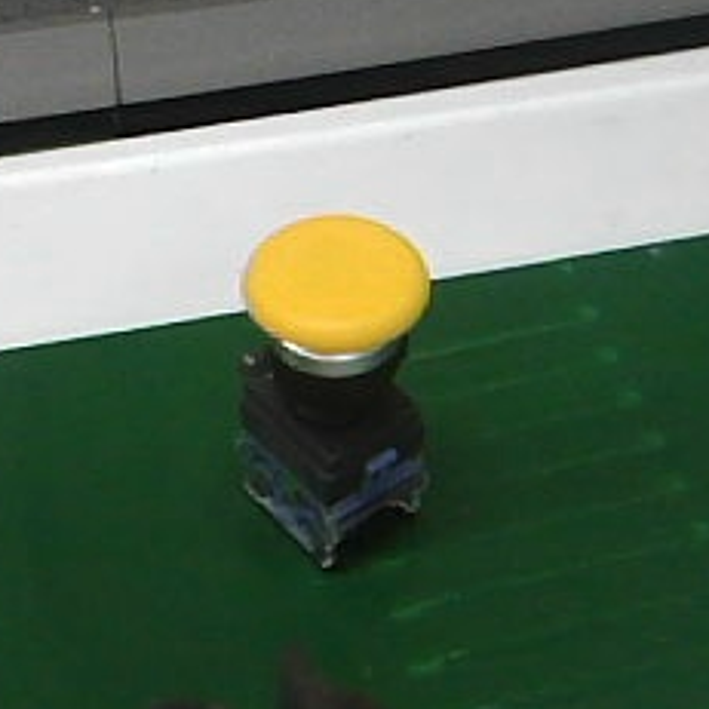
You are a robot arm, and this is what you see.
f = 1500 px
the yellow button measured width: 3.7 centimetres
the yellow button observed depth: 29.9 centimetres
